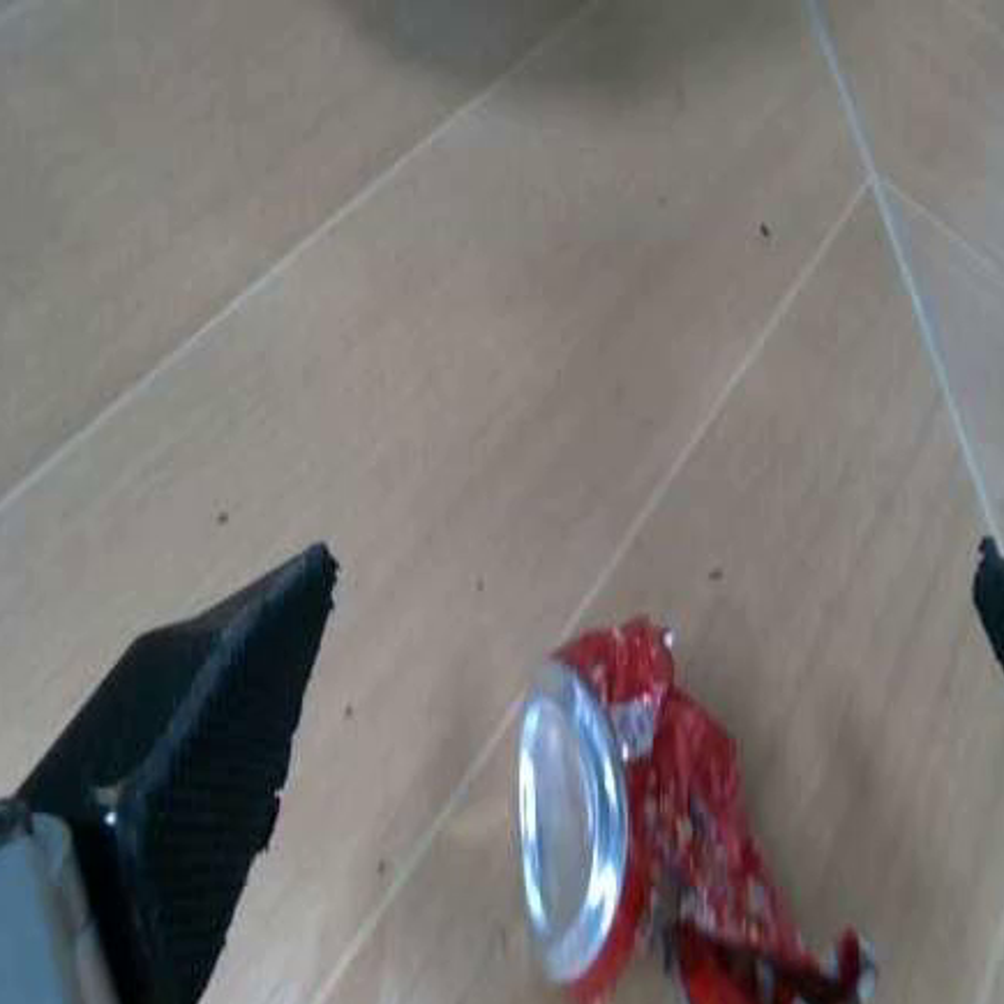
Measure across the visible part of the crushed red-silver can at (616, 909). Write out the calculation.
Physical span ~ 5.5 cm
Edges: (540, 958), (746, 827)
Span in the image = sqrt((746 - 540)**2 + (958 - 827)**2) = 244 px
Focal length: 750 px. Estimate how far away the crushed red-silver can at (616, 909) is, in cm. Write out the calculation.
Distance = focal length * physical span / span in the image = 750 * 5.5 / 244 = 16.9 cm
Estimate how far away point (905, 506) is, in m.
0.271
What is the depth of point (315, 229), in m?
0.273
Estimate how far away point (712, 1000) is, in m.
0.154
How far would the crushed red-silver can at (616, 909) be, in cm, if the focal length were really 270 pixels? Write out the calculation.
Distance = focal length * physical span / span in the image = 270 * 5.5 / 244 = 6.1 cm
